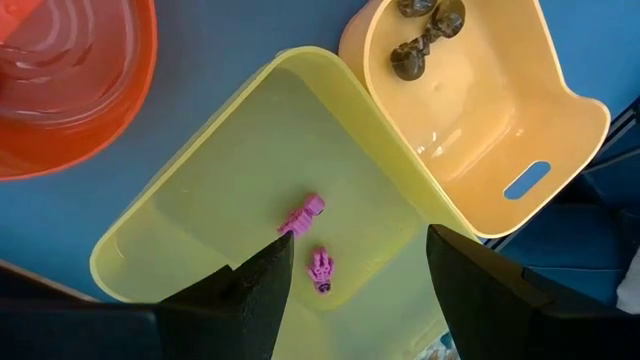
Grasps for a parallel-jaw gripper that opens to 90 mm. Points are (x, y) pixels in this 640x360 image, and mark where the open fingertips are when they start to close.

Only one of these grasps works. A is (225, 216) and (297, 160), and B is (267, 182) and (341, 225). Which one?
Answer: B

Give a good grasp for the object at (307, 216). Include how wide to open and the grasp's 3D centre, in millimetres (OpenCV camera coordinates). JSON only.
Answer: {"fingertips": [[288, 192], [320, 222]], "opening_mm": 33, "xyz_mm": [-12, 16, 209]}

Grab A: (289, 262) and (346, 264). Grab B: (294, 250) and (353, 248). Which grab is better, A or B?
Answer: A

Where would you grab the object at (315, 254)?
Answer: [[296, 257], [341, 273]]

